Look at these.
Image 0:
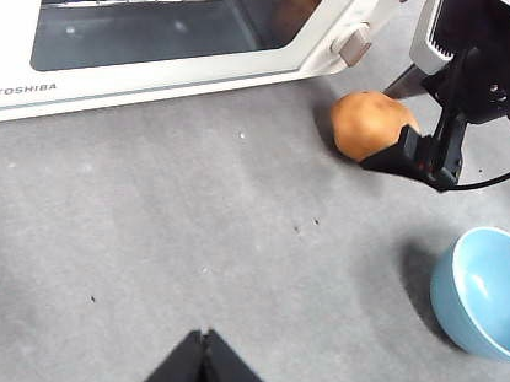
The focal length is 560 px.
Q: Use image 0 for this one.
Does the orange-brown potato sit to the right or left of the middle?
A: right
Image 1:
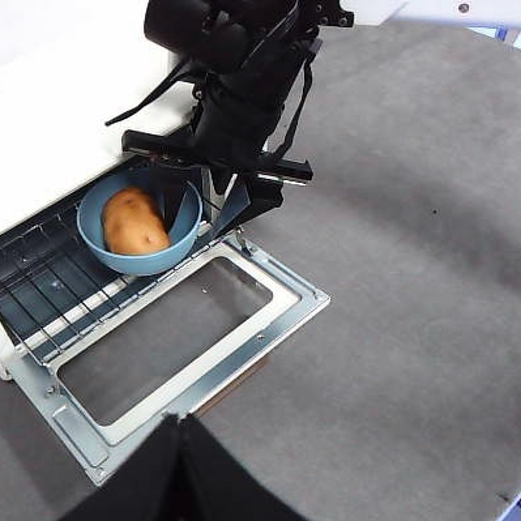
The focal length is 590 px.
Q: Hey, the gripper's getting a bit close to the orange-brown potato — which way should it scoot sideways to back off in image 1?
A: right
